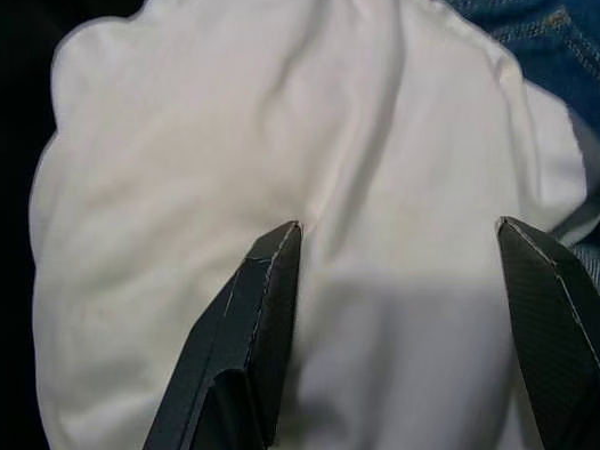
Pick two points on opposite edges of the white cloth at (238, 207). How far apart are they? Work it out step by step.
Actual size ≈ 15.4 cm
Endpoints: (31, 207), (576, 207)
Size in the image = 576 - 31 = 545 px
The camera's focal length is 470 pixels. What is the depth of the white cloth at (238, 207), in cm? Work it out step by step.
Depth = focal length × actual size / size in the image = 470 × 15.4 / 545 = 13.3 cm
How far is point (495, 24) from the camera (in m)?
0.206
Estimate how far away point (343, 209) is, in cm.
11.1
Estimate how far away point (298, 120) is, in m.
0.124
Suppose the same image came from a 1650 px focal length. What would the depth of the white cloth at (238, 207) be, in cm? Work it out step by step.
Depth = focal length × actual size / size in the image = 1650 × 15.4 / 545 = 46.6 cm
